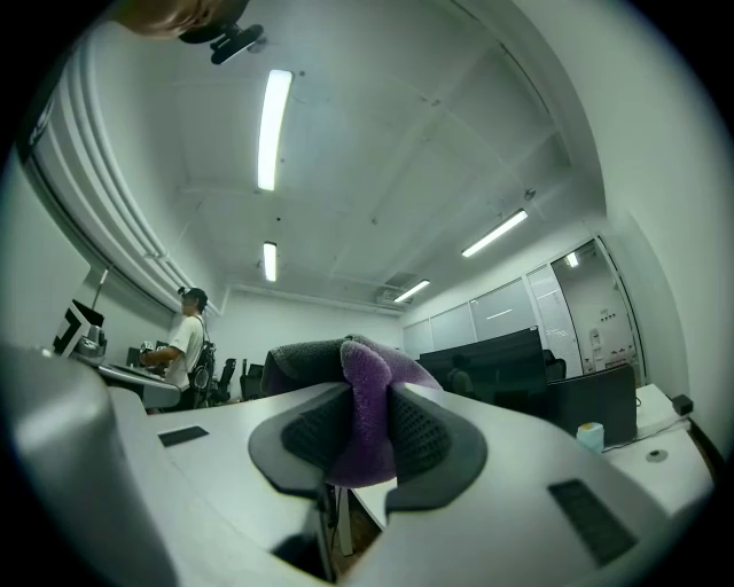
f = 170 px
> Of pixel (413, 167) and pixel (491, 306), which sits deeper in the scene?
pixel (491, 306)
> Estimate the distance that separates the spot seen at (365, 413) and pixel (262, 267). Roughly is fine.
4.6 m
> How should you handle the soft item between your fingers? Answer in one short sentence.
Keep a steady grip on the fabric and move it slowly so it doesn't slip or snag.
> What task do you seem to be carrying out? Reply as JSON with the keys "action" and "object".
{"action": "gripping", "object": "purple and grey fabric"}
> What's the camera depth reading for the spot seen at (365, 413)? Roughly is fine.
0.1 m
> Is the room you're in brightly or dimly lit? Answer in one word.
Brightly
